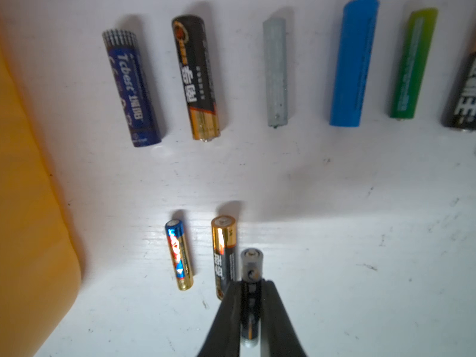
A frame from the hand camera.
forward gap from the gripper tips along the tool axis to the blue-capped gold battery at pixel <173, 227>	2.7 cm.
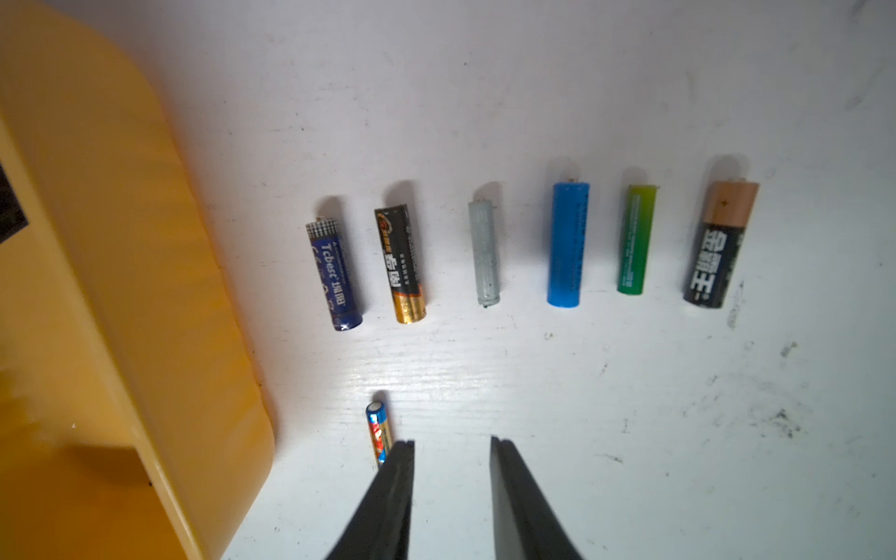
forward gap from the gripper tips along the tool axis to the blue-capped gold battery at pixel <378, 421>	5.0 cm.
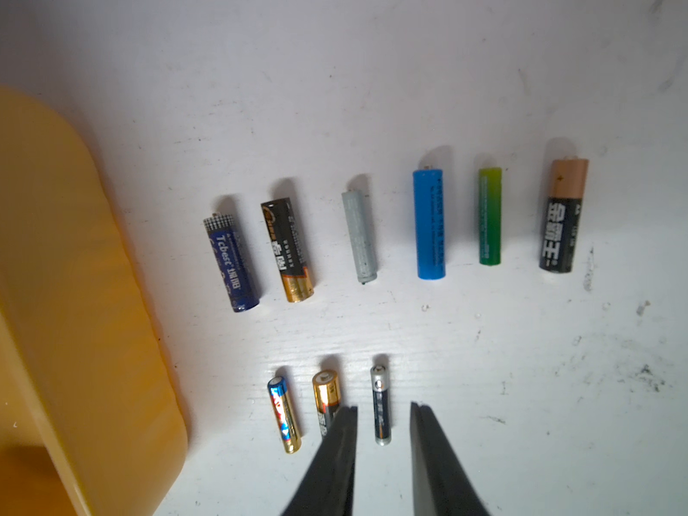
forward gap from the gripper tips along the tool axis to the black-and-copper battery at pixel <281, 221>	6.8 cm.
